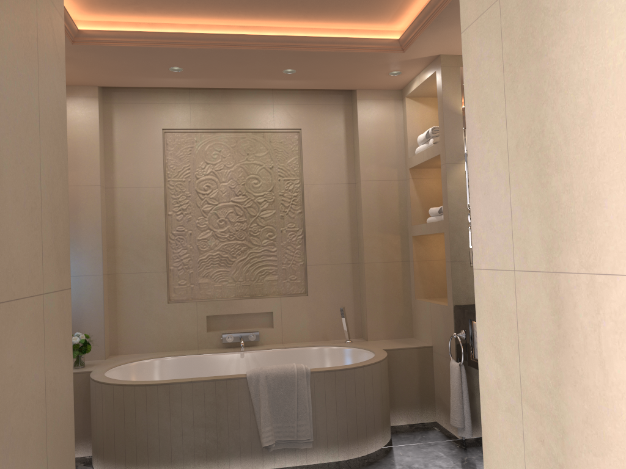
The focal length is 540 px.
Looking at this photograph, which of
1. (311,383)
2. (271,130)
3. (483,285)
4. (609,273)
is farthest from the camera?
(271,130)

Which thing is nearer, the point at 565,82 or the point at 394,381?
the point at 565,82

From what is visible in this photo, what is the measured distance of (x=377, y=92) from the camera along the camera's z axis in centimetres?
427

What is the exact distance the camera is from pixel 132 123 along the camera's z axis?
408 cm

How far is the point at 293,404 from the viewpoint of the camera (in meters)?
3.10

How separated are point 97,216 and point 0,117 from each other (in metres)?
3.16

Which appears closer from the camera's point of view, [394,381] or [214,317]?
[394,381]

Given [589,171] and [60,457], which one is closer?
[589,171]

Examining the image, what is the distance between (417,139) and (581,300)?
3.34 m

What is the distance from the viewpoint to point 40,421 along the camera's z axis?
3.35 ft

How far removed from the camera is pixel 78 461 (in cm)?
334

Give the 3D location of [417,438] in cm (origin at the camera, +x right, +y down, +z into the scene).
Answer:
(67, 132, 350)

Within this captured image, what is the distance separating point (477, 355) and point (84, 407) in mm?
2455

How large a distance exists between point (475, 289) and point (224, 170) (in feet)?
10.1

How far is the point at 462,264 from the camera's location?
3517 mm

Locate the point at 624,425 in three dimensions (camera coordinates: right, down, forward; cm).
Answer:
(53, 32, 91)

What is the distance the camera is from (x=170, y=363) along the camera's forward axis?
12.7 feet

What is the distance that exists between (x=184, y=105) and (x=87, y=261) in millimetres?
1360

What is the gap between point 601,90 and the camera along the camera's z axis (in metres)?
0.94

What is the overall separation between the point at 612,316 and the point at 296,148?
3.55m

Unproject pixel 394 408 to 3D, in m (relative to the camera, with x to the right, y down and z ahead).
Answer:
(0.57, 1.22, 3.79)

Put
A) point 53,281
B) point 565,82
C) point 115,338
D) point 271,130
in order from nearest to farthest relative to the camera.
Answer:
point 565,82 < point 53,281 < point 115,338 < point 271,130

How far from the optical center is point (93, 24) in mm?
3187
